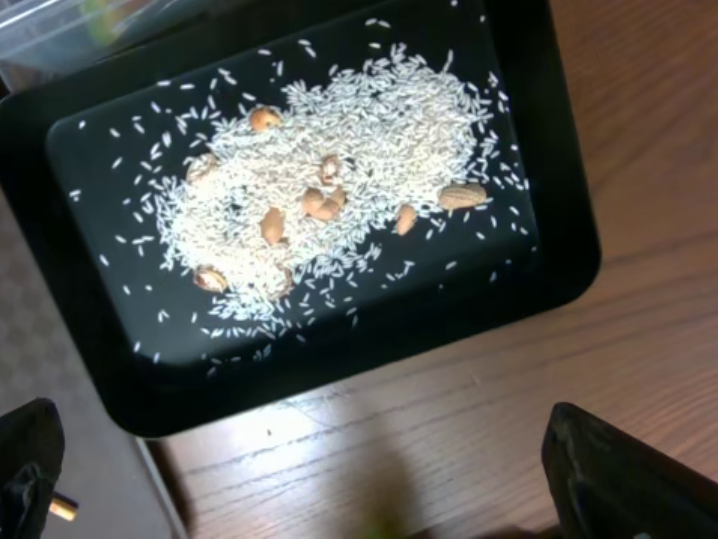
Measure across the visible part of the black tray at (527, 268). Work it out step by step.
True span: about 27.4 cm
Edge pixels: (46, 274), (567, 101)
Span in pixels = sqrt((567 - 46)^2 + (274 - 101)^2) = 549 px
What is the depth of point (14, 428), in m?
0.08
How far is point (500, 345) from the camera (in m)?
0.30
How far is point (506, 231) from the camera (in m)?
0.28
